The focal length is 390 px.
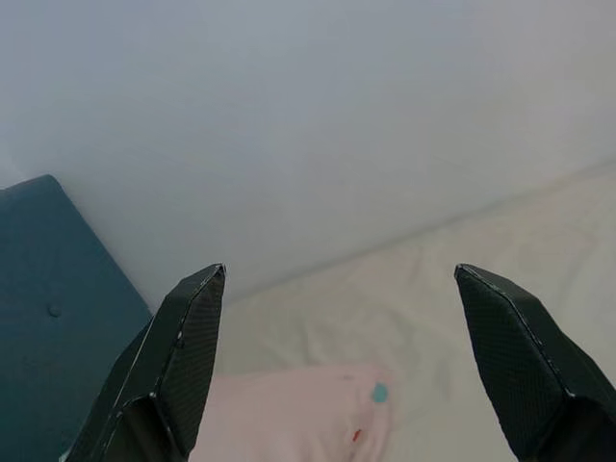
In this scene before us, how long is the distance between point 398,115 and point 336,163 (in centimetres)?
17.0

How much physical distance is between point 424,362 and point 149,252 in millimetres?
650

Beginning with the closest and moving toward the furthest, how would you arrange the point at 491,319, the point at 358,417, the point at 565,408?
the point at 565,408 < the point at 491,319 < the point at 358,417

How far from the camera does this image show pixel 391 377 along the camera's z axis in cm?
60.0

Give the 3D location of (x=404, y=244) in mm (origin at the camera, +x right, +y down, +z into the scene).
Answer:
(231, 46, 937)

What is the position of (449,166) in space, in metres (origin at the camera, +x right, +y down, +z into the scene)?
(0.319, -0.135, 0.882)

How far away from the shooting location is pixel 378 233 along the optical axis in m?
0.922

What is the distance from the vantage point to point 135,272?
3.016 feet

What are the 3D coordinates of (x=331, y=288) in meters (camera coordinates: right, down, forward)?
(0.052, 0.144, 0.898)

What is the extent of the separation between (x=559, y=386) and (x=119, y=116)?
3.000 ft

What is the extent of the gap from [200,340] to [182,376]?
1.2cm

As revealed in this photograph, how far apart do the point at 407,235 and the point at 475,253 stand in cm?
16.3

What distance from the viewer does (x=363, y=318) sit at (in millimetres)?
764

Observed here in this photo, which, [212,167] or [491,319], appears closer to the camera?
[491,319]

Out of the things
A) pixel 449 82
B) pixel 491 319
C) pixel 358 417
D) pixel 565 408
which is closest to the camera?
pixel 565 408

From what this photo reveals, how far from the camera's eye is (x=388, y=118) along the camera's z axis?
2.762 ft

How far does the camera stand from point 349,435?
1.745ft

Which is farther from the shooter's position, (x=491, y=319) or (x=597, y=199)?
(x=597, y=199)

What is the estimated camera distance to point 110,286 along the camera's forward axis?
0.857m

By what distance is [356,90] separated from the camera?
0.822 m

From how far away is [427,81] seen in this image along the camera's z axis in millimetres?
824

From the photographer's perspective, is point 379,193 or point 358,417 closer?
point 358,417

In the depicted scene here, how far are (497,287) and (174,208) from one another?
2.823 feet
